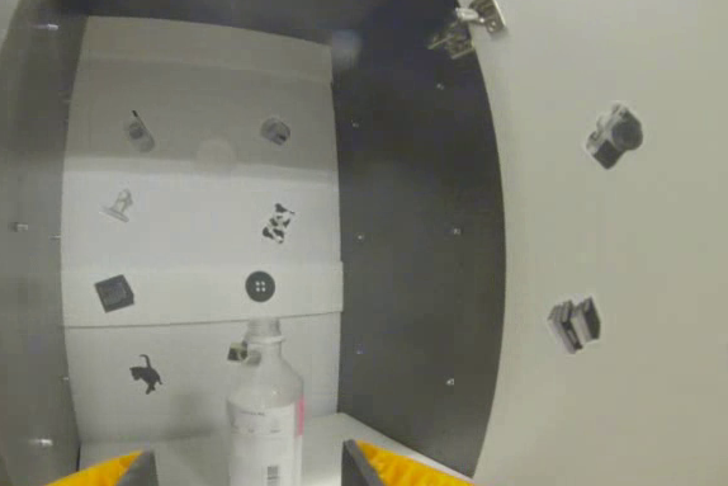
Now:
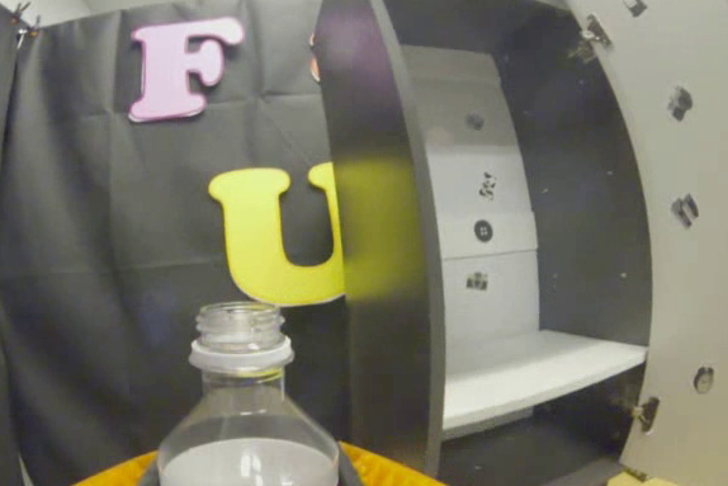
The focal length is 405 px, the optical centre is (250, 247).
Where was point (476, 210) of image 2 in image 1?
[254, 256]
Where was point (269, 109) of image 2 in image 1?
hidden
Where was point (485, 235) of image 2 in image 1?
[262, 291]
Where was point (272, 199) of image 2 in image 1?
hidden
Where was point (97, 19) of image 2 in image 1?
out of view
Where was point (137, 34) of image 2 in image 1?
out of view
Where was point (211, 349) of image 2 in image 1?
moved
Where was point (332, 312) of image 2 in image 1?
hidden
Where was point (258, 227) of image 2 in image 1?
out of view
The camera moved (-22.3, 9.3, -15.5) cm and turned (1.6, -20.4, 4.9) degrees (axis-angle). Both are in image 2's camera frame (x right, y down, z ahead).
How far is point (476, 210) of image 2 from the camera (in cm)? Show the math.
Match in image 1: (254, 256)
Lens distortion: too large to triangulate
Estimated depth ≈ 63.8 cm
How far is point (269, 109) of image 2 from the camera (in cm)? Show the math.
Match in image 1: hidden, so can't triangulate
Estimated depth ≈ 86.4 cm
